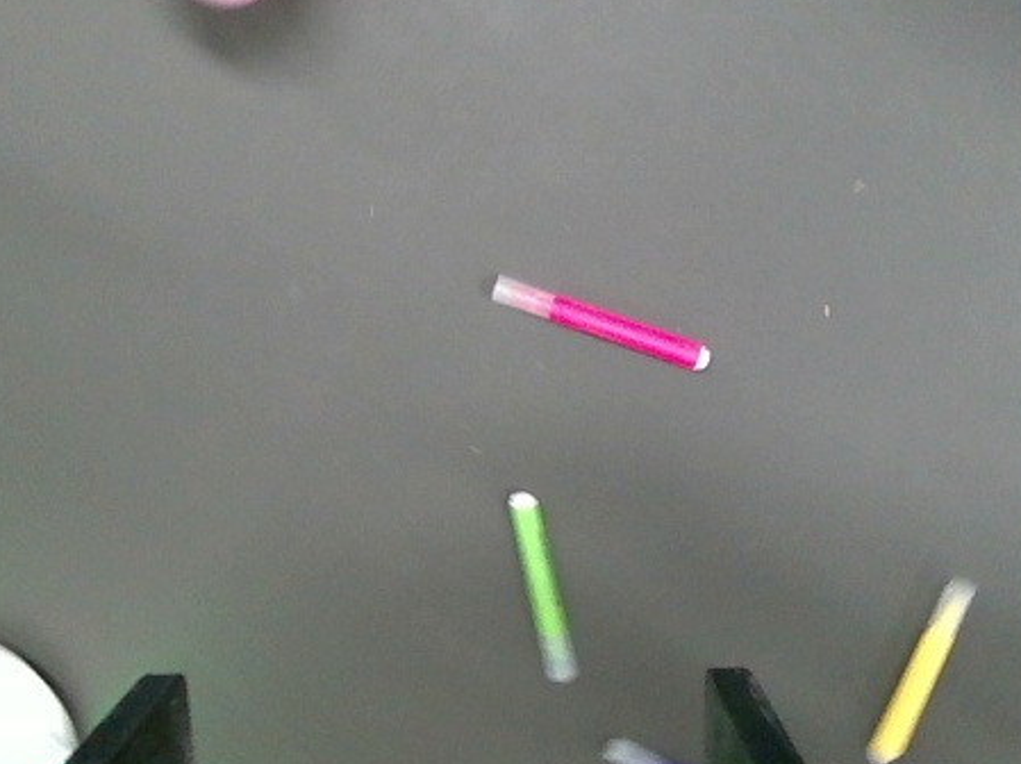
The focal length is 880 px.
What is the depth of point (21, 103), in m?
0.527
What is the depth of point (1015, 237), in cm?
48.9
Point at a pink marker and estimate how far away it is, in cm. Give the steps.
Position in the image: (558, 308)
Edges: (494, 286), (709, 360)
Apparent size = √((709 − 494)² + (360 − 286)²) = 227 px
Physical size ≈ 13.4 cm
Distance from the camera = focal length × physical size / apparent size = 880 × 13.4 / 227 = 51.9 cm
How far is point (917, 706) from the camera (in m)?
0.568
